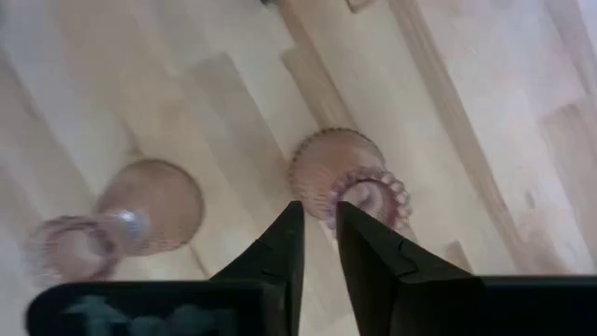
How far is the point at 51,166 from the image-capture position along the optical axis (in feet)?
0.700

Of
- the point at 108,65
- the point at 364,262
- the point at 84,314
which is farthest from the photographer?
the point at 108,65

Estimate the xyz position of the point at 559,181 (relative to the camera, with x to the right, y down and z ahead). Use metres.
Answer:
(0.194, 0.010, 0.226)

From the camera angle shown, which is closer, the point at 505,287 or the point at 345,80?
the point at 505,287

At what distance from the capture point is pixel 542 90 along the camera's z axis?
217 millimetres

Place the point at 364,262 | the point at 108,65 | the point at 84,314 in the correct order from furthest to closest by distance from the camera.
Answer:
the point at 108,65, the point at 364,262, the point at 84,314

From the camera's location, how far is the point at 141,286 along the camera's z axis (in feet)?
0.114

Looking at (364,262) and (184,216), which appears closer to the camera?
(364,262)

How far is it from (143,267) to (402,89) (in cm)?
22.9

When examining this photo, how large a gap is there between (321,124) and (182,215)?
117 mm

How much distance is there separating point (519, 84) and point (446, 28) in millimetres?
67

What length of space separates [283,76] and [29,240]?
0.219 metres

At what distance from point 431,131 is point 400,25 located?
0.077m

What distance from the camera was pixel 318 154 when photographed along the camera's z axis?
208 millimetres

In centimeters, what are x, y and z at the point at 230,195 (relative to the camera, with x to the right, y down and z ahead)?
(-4.9, 1.9, 22.1)

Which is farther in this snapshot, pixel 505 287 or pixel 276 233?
pixel 276 233

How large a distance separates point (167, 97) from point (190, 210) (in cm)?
8.0

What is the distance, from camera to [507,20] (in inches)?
8.27

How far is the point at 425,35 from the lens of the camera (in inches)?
8.27

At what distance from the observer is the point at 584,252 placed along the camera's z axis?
9.17 inches

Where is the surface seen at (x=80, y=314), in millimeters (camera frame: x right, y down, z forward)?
(-24, 16, 34)

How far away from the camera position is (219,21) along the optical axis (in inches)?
8.04

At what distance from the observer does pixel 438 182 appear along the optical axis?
225 millimetres
